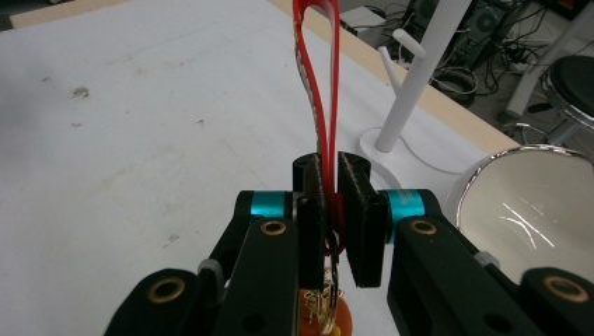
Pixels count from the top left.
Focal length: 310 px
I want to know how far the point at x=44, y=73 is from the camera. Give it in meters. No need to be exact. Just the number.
0.38
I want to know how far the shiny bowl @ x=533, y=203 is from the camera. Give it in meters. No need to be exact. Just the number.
0.27
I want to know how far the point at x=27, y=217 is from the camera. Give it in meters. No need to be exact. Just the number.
0.27
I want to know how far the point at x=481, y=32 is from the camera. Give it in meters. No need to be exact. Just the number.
1.40
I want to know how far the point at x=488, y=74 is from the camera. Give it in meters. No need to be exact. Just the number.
1.56
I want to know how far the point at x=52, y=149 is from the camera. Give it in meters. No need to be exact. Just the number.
0.32
